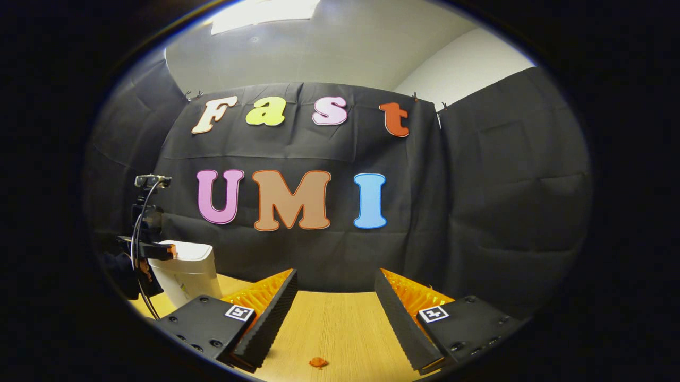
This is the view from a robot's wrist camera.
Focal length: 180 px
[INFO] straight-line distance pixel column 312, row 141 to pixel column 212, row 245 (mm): 747
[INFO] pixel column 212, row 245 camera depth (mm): 674
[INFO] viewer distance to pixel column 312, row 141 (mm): 765
